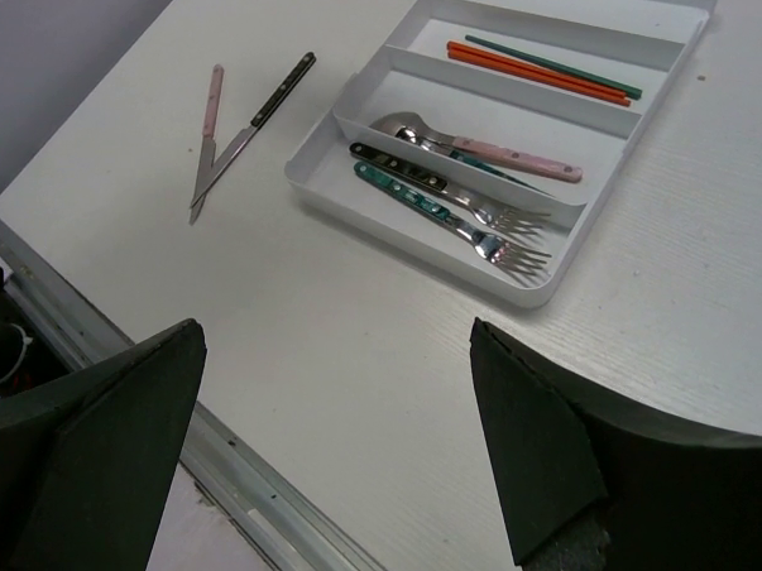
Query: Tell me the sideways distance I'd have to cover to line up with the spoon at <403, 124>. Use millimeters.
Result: Around 49 millimeters to the right.
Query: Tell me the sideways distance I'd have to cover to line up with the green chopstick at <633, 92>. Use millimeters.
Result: Around 247 millimeters to the right.
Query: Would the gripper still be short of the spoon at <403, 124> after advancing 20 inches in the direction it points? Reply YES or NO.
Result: NO.
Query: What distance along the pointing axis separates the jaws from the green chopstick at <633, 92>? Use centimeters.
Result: About 31.8 centimeters.
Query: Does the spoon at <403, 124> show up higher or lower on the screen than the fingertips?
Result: In the image, the spoon at <403, 124> appears higher than the fingertips.
